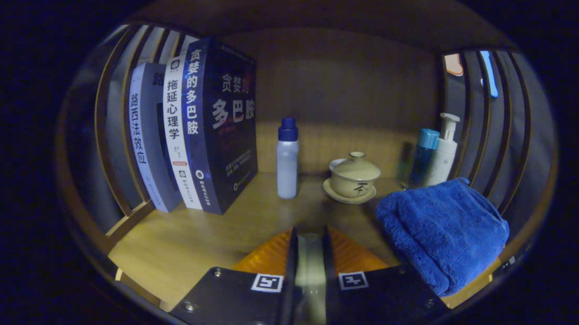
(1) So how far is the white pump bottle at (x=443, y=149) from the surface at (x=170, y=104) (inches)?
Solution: 16.8 inches.
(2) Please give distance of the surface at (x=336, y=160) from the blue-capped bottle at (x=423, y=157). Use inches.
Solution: 6.5 inches.
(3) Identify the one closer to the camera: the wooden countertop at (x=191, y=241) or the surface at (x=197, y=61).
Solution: The surface at (x=197, y=61).
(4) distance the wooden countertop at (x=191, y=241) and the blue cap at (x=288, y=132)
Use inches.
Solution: 8.5 inches.
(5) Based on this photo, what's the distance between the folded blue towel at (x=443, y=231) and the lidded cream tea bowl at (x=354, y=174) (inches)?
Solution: 5.8 inches.
